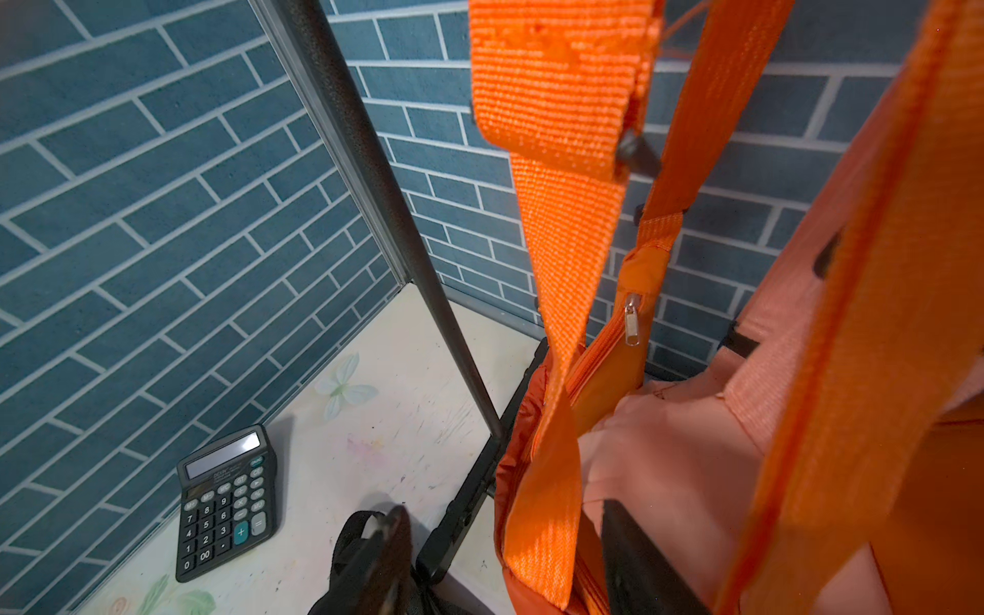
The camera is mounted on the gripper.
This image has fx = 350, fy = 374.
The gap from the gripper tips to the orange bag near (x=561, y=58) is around 10.2 cm.
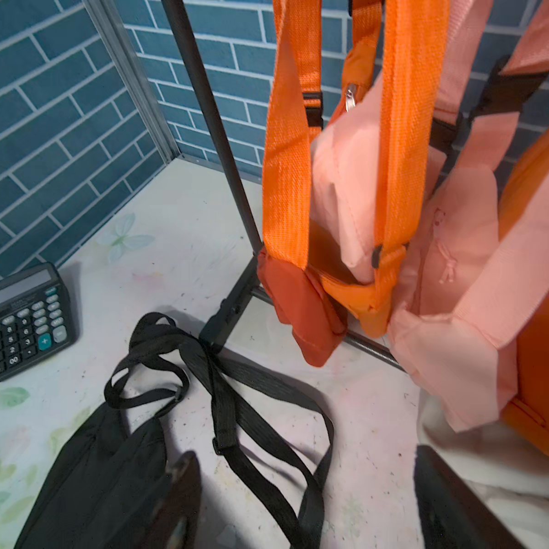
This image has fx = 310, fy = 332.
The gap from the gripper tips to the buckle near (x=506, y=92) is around 29.3 cm.
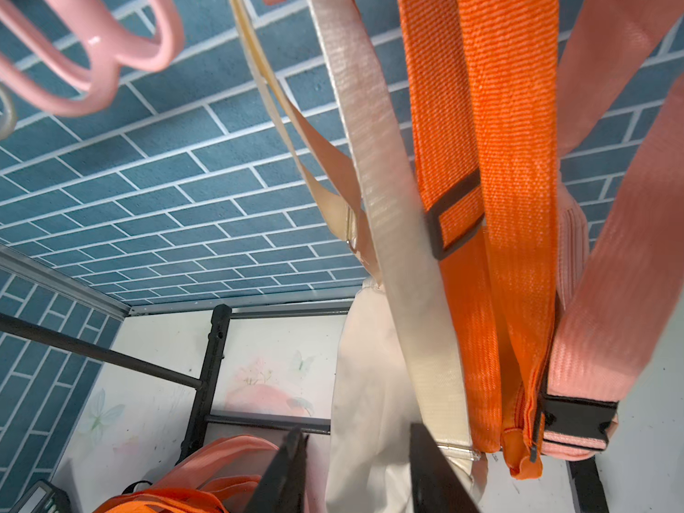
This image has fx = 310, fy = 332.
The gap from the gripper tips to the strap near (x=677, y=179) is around 13.3 cm.
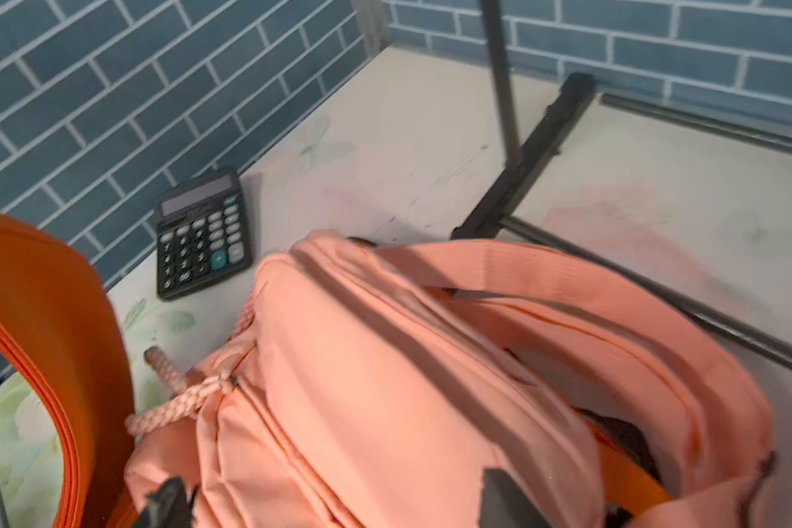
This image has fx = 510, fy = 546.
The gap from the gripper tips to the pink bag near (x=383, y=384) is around 18.4 cm.
